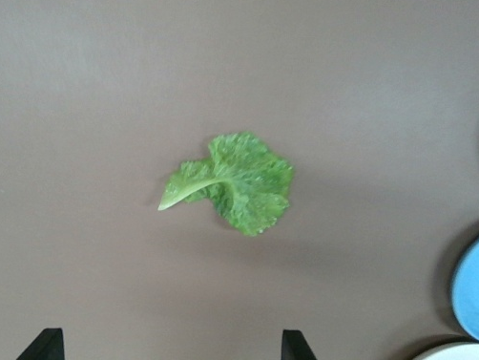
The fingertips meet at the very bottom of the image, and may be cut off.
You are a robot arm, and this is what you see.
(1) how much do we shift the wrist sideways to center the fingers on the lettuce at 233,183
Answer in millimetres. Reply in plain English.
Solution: For the fingers to line up with the lettuce at 233,183, the hand should shift 57 millimetres to the right.
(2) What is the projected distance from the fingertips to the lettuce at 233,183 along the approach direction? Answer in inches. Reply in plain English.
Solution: Moving straight along its axis, the tool tip reaches the level of the lettuce at 233,183 after 12 inches.
